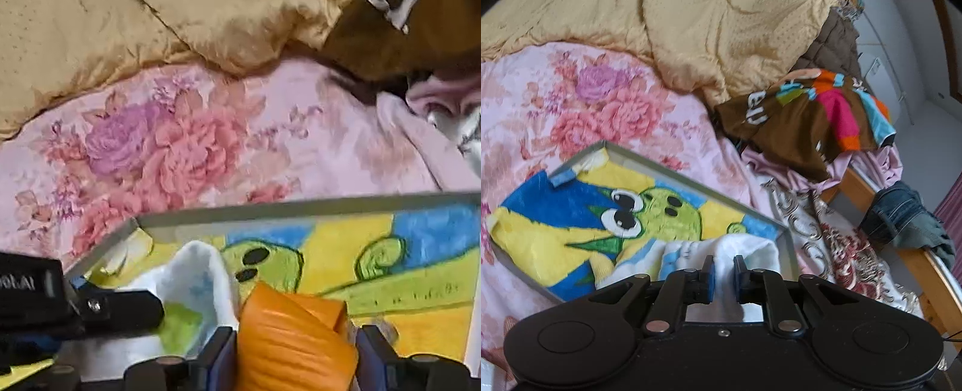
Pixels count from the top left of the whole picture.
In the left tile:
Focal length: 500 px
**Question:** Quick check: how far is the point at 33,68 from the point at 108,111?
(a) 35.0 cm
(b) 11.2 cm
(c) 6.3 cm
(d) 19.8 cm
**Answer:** d

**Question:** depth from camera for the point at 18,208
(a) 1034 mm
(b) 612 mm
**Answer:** b

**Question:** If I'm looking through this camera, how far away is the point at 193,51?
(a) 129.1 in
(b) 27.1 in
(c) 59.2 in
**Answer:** b

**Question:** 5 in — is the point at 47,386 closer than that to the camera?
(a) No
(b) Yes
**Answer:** b

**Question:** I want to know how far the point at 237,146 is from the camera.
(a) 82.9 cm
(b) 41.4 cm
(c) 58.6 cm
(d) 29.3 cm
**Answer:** c

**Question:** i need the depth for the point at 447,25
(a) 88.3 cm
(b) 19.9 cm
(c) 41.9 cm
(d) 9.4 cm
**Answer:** c

